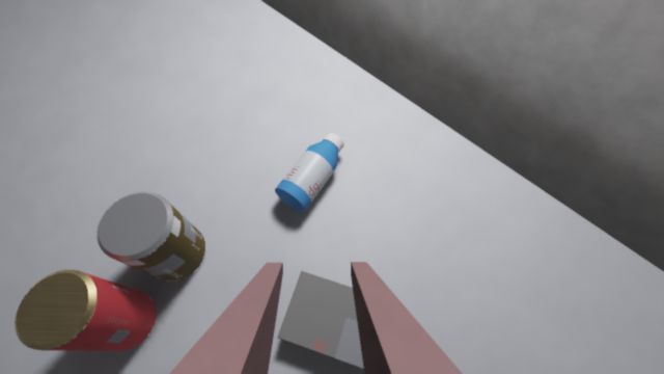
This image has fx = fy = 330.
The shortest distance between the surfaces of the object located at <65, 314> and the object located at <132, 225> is 0.8 inches.
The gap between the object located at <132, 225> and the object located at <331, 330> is 5.0 inches.
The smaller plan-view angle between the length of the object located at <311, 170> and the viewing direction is 31 deg.
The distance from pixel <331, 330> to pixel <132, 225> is 9.2 inches.
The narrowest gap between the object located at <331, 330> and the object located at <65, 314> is 5.8 inches.
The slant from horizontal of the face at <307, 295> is 0 deg.
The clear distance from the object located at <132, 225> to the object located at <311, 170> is 4.2 inches.
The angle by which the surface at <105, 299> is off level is 90 deg.
